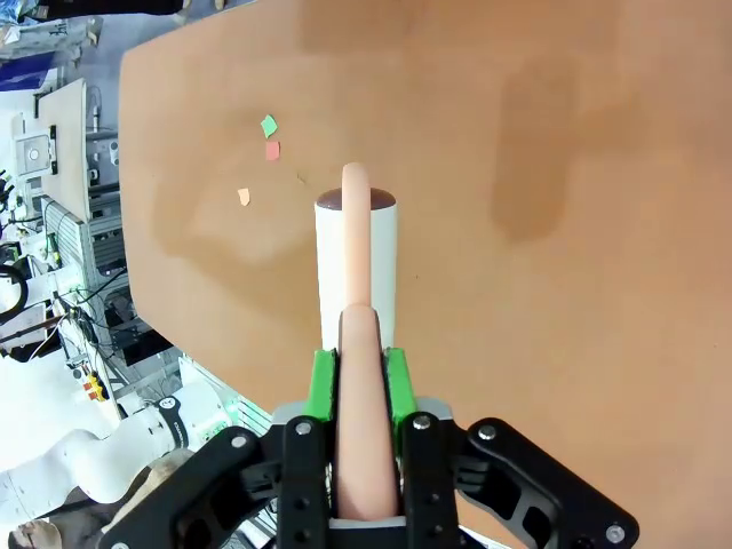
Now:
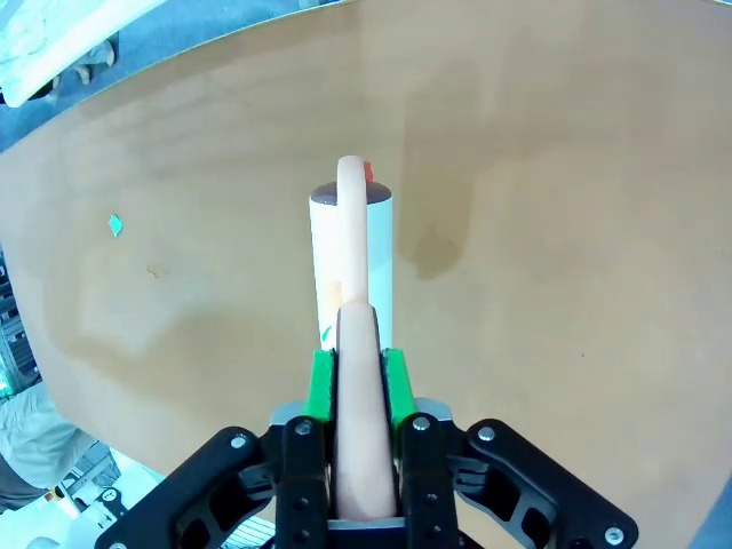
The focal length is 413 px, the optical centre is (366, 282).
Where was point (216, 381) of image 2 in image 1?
hidden
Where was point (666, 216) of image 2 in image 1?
out of view
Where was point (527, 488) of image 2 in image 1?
on the gripper
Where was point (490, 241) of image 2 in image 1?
[662, 215]
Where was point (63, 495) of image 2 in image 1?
[108, 397]
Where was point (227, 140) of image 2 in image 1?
[422, 62]
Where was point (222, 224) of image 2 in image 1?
[397, 143]
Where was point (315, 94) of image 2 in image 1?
[524, 39]
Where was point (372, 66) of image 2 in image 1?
[584, 29]
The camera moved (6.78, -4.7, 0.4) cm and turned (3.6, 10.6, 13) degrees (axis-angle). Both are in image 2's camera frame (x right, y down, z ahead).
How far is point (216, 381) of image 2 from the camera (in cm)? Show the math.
Match in image 1: hidden, so can't triangulate
Estimated depth ≈ 44.5 cm
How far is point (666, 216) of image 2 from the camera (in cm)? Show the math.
Match in image 1: out of view, so can't triangulate
Estimated depth ≈ 23.0 cm
